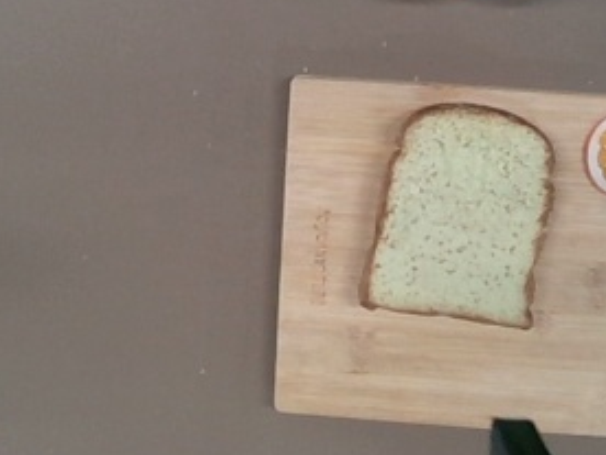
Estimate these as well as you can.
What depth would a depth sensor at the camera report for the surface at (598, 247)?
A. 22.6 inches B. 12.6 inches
A.
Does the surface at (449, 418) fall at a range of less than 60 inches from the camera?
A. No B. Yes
B.
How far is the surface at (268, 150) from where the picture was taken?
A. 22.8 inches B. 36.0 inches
A.
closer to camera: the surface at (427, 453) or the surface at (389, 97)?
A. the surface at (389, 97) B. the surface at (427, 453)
A.
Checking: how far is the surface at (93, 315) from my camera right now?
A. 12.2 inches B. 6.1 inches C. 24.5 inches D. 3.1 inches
C.
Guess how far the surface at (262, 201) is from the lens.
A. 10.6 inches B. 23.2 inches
B.
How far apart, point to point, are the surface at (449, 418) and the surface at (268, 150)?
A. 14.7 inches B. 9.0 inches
B.
